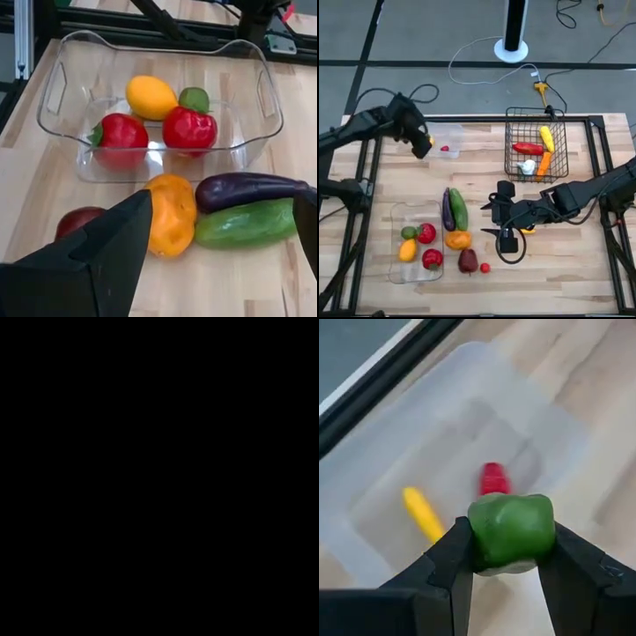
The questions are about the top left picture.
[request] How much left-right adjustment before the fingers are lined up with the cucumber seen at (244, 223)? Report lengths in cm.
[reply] That's 3.5 cm to the right.
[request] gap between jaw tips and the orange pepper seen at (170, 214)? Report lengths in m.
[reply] 0.184 m.
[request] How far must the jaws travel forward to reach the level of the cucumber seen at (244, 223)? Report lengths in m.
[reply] 0.173 m more.
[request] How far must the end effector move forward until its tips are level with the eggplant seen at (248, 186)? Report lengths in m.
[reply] 0.212 m along the approach axis.
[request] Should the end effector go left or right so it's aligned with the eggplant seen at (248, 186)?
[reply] It's right for the eggplant seen at (248, 186).
